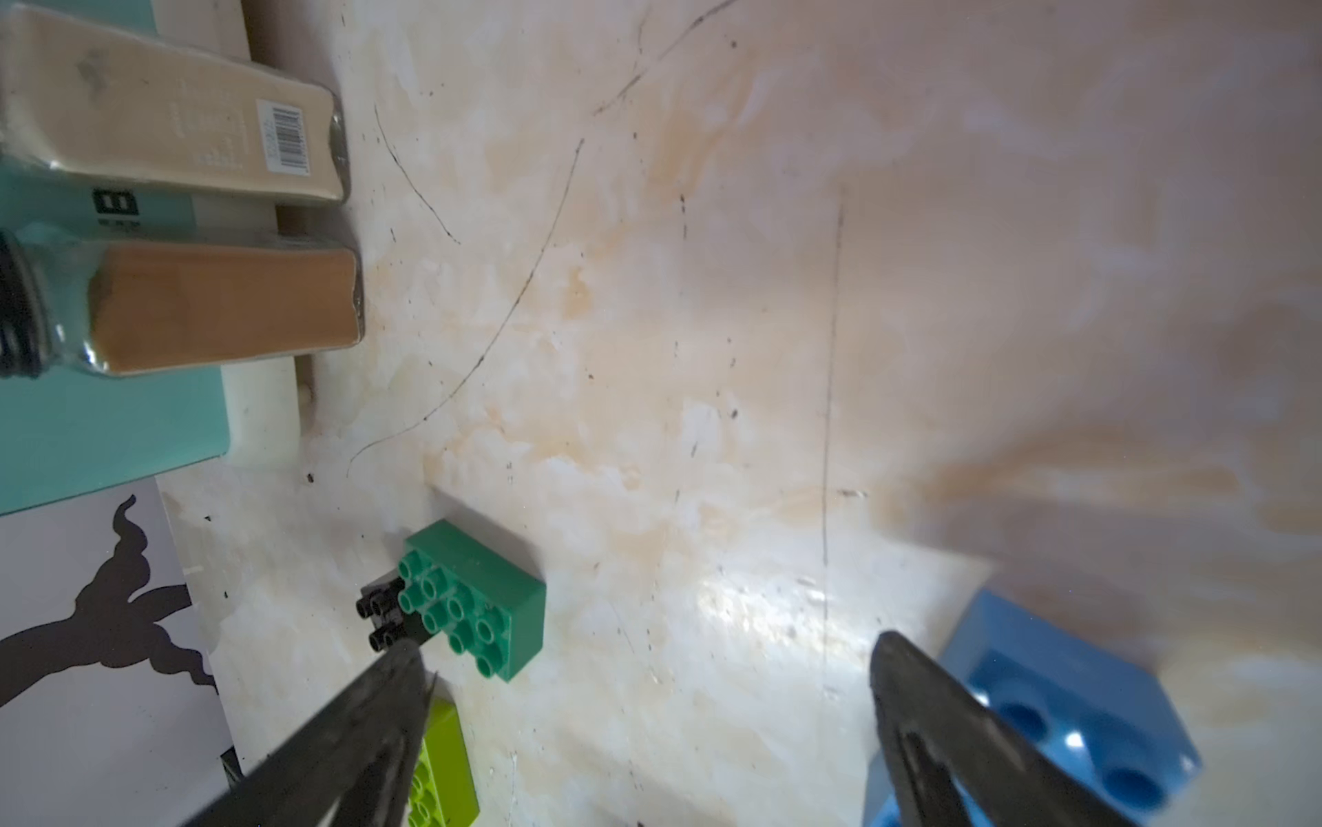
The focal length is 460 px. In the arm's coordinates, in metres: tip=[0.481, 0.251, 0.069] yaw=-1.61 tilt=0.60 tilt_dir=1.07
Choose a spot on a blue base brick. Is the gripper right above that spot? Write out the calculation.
Blue base brick: pixel (1085, 704)
Where the gripper would land: (735, 553)
Error right in the picture ≈ 0.073 m
Error up in the picture ≈ 0.003 m
Picture right, in the arm's axes = (cos(yaw), sin(yaw)) = (cos(-1.61), sin(-1.61)) = (-0.039, -0.999)
Picture up, in the arm's axes = (-sin(yaw), cos(yaw)) = (0.999, -0.039)
Move = error right × picture right + error up × picture up = 0.073 × (-0.039, -0.999) + 0.003 × (0.999, -0.039) = (0.000, -0.073) m
Target = tip + move = (0.481, 0.251) + (0.000, -0.073) = (0.481, 0.178) m
Length of the move = √(0.000² + (-0.073)²) = 0.073 m
Lined up (within 0.02 m)? 0.073 ≥ 0.02, so no
